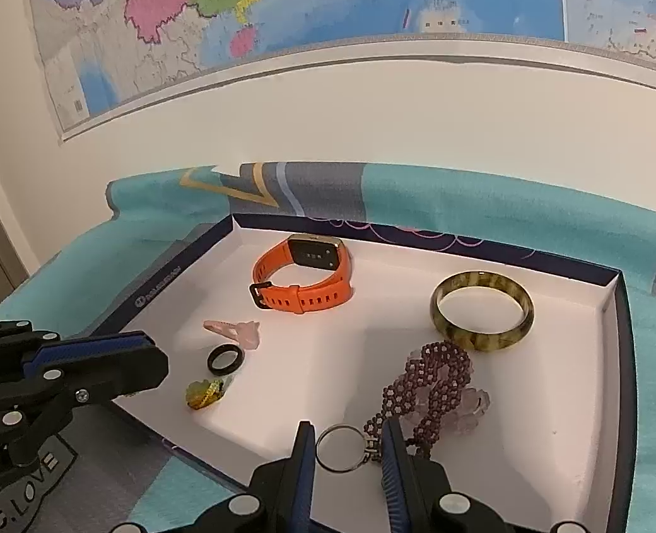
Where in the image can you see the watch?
(305, 274)

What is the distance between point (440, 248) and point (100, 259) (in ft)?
1.212

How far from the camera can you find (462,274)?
9.12 inches

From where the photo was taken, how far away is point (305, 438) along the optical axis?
4.01 inches

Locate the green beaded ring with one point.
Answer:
(208, 393)

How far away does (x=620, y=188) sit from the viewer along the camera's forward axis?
0.744ft

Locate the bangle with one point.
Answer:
(481, 311)

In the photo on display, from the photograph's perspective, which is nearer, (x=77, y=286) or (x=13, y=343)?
(x=13, y=343)

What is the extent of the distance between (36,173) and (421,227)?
93.3cm

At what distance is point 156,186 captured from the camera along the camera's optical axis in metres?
0.471

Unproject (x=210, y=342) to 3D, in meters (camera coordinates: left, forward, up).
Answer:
(0.075, 0.235, -0.046)

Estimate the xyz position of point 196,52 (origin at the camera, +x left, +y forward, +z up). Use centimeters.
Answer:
(14.1, 35.6, 23.8)

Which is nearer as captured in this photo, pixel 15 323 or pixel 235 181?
pixel 15 323

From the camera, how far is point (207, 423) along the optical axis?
0.183 meters

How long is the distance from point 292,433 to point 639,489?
0.553 ft

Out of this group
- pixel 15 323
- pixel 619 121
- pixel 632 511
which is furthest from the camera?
pixel 619 121

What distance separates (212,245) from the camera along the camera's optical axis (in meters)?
0.310

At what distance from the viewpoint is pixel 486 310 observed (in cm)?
21.6

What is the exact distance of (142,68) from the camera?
1.323 ft

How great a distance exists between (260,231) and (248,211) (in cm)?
11.0
